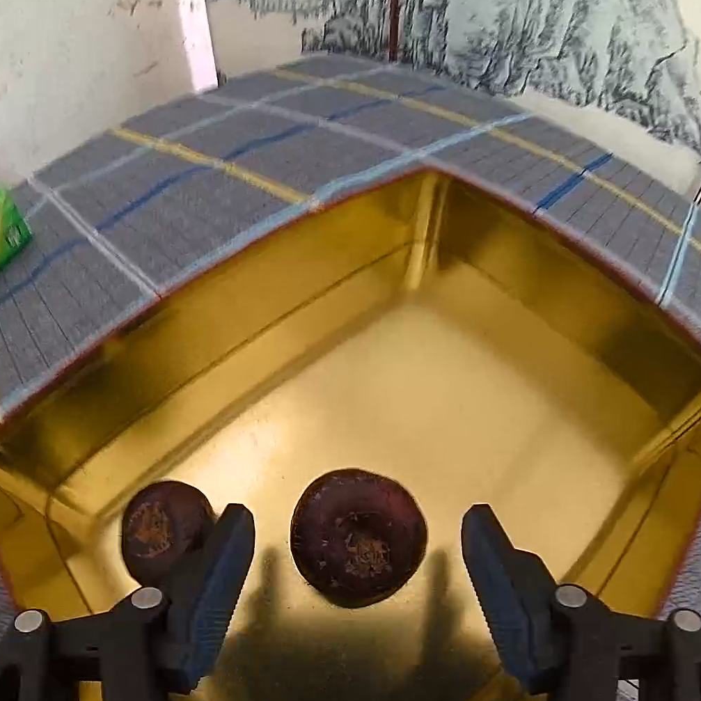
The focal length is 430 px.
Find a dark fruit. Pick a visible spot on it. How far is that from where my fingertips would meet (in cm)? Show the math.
Where the fingertips would meet: at (360, 519), depth: about 12.9 cm
Dark fruit: at (357, 531), depth: about 11.8 cm
Forward = object depth - fingertip depth = 11.8 - 12.9 = -1.1 cm
Right of the fingertips: about -0.1 cm
Down from the fingertips: about 0.0 cm
Distance = sqrt(forward^2 + right^2 + down^2) = sqrt((-1.1)^2 + (-0.1)^2 + 0.0^2) = 1.1 cm
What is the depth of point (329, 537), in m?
0.118
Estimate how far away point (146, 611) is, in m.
0.068
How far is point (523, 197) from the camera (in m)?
0.263
